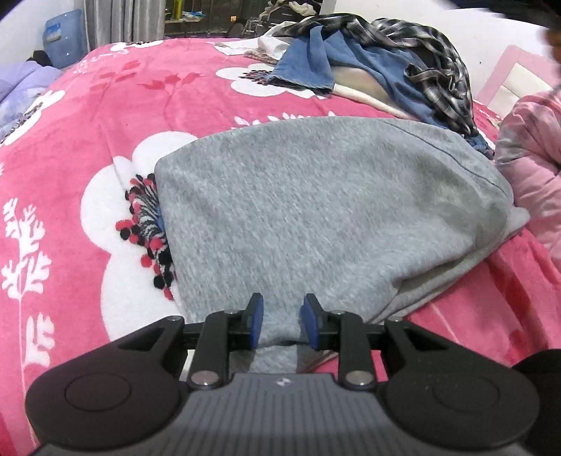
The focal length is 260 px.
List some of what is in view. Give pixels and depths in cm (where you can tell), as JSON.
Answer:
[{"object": "pink sleeve", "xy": [530, 169]}, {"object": "grey garment", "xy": [316, 211], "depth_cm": 19.6}, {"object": "blue bin", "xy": [63, 35]}, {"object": "pink flowered bed cover", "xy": [123, 105], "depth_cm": 31.4}]

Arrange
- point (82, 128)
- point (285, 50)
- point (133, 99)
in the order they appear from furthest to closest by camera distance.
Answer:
point (285, 50), point (133, 99), point (82, 128)

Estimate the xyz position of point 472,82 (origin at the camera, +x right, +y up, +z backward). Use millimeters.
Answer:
(1219, 950, -1111)

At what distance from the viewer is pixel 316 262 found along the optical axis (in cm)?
17.1

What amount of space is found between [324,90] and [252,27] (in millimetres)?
2144

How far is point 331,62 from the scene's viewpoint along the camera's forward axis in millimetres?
456

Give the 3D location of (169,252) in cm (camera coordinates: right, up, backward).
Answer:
(-7.8, -1.7, -17.1)

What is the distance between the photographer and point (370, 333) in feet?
0.29

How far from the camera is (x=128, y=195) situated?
0.657 feet

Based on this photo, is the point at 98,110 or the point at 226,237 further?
the point at 98,110

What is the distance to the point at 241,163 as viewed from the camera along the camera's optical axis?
0.21 metres

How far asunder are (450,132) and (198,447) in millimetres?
456

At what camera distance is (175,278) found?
0.528 ft

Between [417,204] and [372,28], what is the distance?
0.47 metres

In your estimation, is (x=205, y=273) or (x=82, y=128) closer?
(x=205, y=273)

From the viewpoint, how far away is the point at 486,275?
0.707ft

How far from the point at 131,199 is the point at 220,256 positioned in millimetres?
101

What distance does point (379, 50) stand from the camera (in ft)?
1.44
